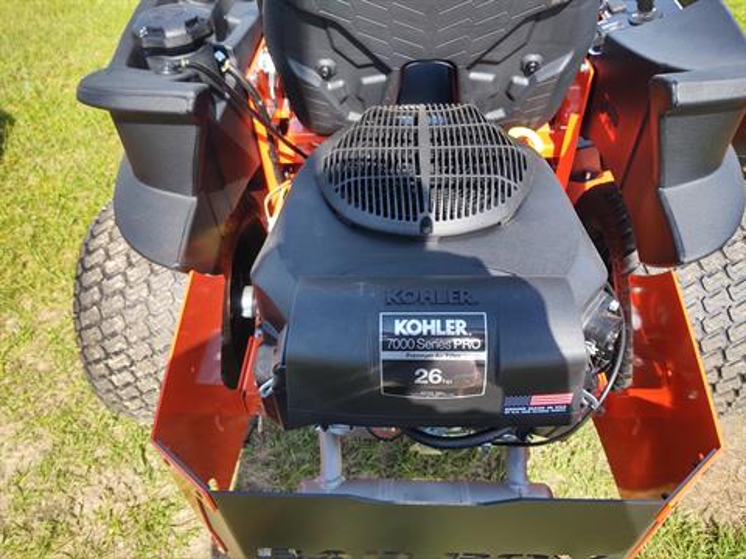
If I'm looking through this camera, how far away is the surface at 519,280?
3.9 ft
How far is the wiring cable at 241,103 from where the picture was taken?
4.9 ft
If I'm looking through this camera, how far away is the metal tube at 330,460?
4.7 ft
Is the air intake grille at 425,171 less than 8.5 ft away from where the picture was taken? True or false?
True
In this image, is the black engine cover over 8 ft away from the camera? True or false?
False
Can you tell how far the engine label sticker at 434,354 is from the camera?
3.8 ft
